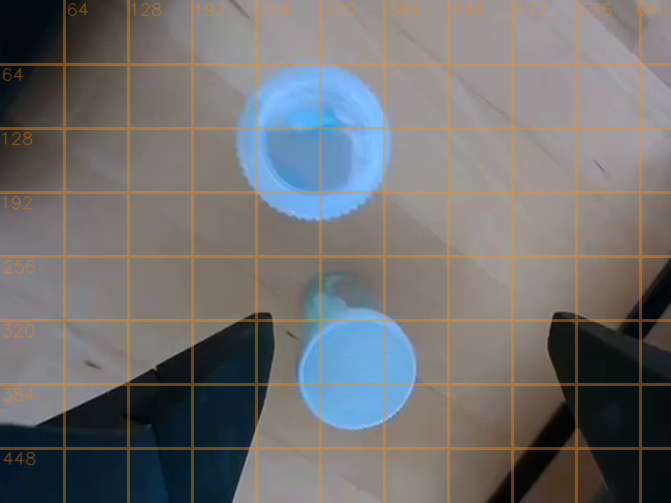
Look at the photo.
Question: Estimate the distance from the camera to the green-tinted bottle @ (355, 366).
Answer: Looks like 10 cm.

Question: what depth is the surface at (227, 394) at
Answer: 8 cm from the camera.

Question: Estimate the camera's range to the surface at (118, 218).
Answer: 15 cm from the camera.

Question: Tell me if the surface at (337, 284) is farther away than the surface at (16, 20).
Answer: yes

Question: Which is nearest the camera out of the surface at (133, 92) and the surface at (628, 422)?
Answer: Going with the surface at (628, 422).

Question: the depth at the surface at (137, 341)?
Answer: It's about 16 cm away.

